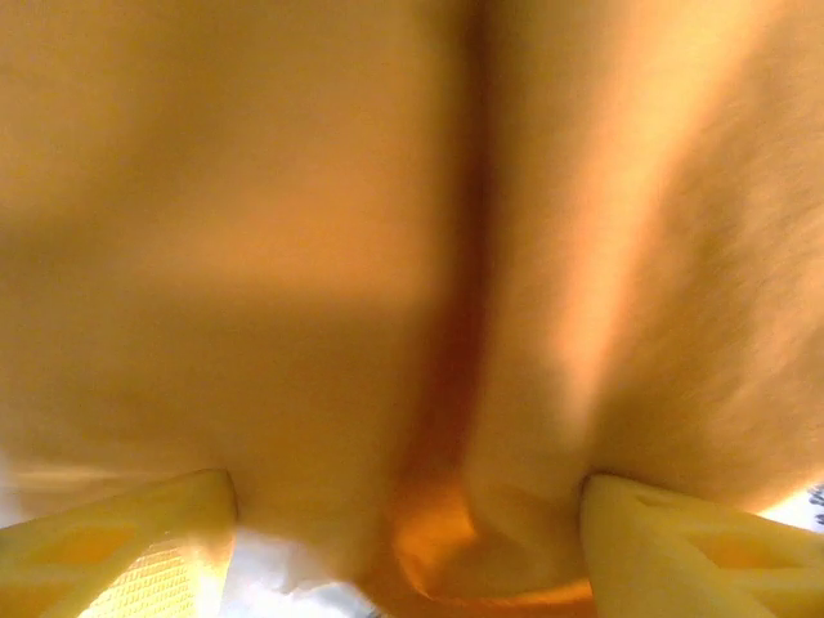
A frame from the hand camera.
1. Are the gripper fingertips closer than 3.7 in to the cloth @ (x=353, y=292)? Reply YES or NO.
YES
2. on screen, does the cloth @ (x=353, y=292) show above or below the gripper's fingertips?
above
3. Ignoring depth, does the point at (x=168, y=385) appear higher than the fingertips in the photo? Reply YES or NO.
YES
